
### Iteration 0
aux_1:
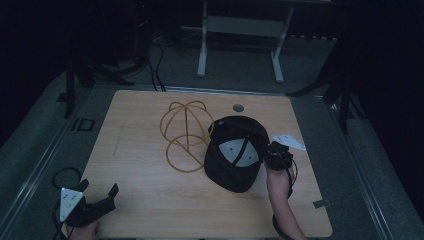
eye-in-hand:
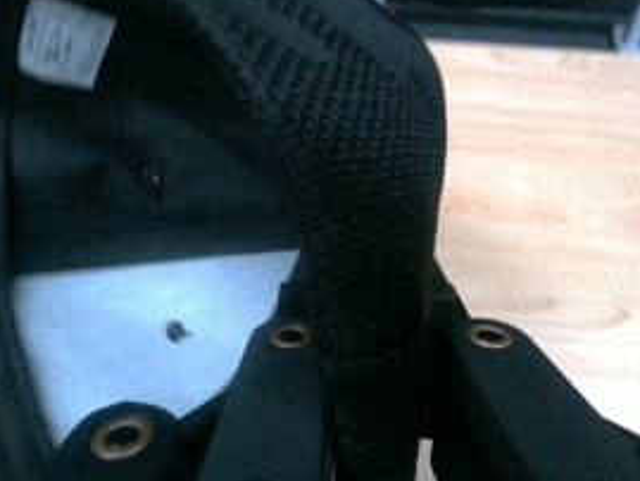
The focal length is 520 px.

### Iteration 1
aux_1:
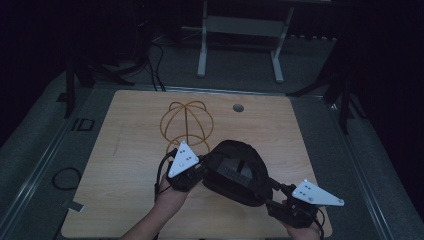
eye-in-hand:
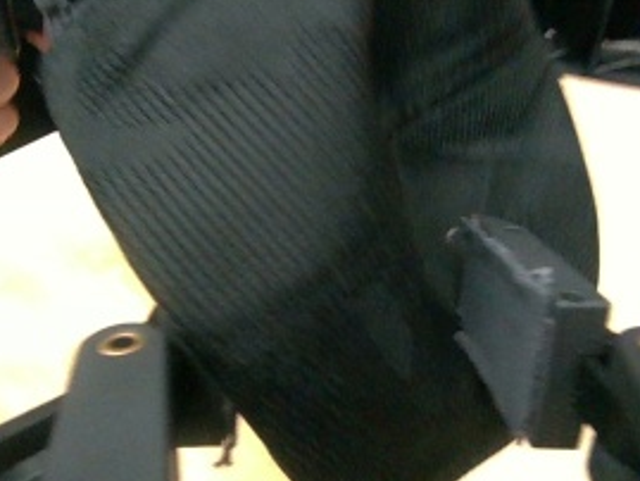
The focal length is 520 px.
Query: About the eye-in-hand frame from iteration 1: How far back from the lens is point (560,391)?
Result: Somewhere near 3.0 in.
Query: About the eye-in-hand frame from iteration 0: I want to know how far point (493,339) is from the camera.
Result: I'd say 3.0 in.
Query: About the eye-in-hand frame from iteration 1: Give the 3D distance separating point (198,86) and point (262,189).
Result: About 0.9 in.
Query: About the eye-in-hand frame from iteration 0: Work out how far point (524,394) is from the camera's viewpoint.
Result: Approximately 2.5 in.
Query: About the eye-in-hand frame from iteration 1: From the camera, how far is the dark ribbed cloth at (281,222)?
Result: The camera is 3.9 in from the dark ribbed cloth at (281,222).
